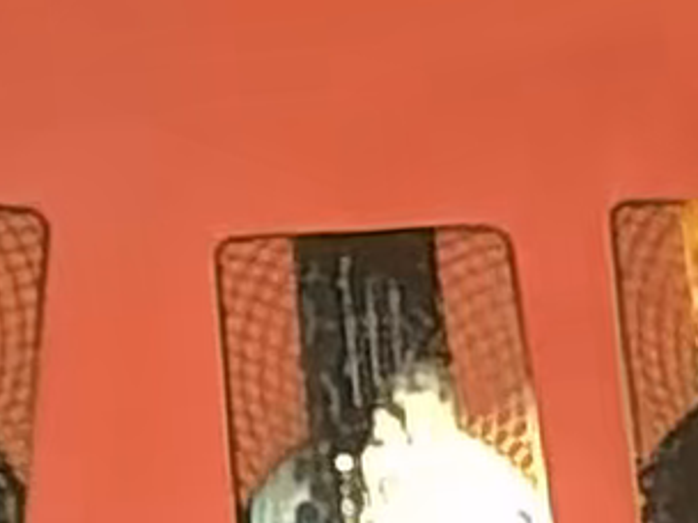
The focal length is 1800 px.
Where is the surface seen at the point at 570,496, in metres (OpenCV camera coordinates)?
(0.034, 0.037, 0.286)

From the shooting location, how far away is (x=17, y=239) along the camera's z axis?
28.6 cm

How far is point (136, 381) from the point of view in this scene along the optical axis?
0.919 feet

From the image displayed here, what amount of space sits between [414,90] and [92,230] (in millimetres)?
61

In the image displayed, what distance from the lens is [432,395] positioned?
0.288m

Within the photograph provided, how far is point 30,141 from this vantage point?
0.294 metres

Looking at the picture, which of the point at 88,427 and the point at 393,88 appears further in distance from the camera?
the point at 393,88

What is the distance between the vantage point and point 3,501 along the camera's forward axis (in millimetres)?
270

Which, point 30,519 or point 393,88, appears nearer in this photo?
point 30,519

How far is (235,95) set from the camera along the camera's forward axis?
0.304 metres

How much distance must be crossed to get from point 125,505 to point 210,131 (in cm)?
6.6

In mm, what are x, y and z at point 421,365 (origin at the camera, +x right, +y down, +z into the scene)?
(11, 17, 289)

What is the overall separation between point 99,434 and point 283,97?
0.068 meters

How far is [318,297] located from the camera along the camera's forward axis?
29.1cm

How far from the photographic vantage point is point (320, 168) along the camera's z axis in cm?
30.0

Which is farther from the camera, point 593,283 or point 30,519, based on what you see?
point 593,283

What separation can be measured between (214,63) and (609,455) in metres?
0.092

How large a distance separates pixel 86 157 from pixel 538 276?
0.076 meters

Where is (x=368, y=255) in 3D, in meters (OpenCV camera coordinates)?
(0.003, -0.001, 0.295)

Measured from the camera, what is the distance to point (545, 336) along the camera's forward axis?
0.295 meters
